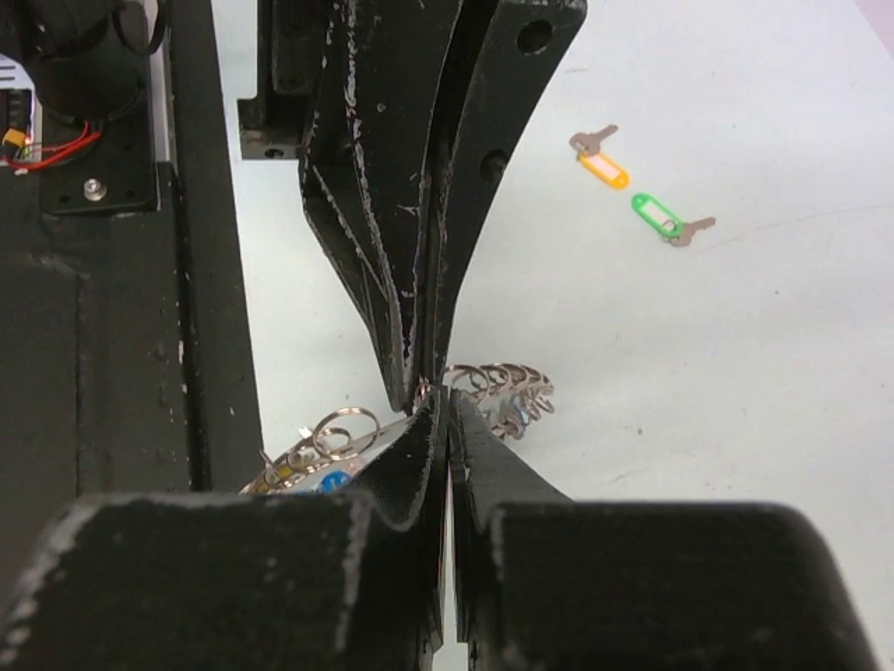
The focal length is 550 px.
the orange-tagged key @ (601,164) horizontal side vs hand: right
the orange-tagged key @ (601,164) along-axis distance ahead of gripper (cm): 32.9
